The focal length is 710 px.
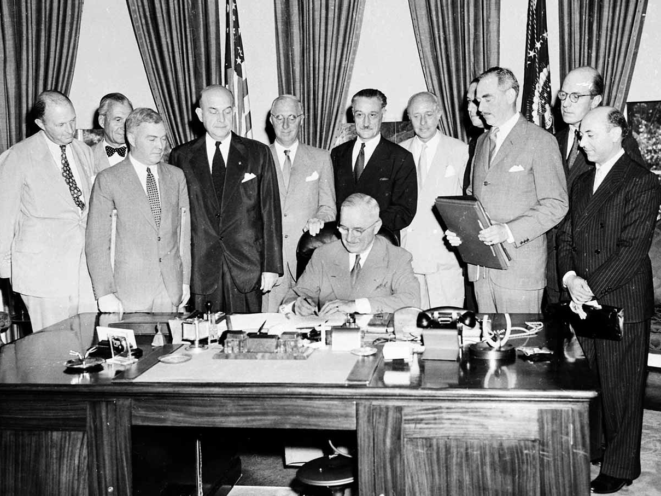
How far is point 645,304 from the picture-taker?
3.53m

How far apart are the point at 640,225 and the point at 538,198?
659 millimetres

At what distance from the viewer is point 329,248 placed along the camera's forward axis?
3.89 metres

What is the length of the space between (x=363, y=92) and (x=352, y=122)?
198 cm

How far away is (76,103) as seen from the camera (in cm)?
759

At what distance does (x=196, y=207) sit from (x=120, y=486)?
223 cm

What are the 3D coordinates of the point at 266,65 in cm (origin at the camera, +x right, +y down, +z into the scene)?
(-65, -185, 722)

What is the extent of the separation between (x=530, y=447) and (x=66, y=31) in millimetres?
6629

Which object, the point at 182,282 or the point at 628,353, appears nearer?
the point at 628,353

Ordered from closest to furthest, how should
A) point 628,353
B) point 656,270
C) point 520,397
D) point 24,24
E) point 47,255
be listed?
point 520,397, point 628,353, point 47,255, point 656,270, point 24,24

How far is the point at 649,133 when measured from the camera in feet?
20.2

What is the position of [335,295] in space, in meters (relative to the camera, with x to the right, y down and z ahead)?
(0.03, 0.26, 3.86)

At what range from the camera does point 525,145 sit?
4005 millimetres

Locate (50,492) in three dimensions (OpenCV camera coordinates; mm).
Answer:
(-1028, 895, 2604)

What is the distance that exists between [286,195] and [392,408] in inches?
108

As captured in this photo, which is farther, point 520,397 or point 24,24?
point 24,24

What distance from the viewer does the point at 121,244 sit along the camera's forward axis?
13.6ft

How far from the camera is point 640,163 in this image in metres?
3.65

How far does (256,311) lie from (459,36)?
3374mm

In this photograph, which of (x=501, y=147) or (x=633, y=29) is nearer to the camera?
(x=501, y=147)

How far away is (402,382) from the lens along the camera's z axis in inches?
96.9

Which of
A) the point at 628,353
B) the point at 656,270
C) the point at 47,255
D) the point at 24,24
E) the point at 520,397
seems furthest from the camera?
the point at 24,24

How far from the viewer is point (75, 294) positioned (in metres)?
4.47
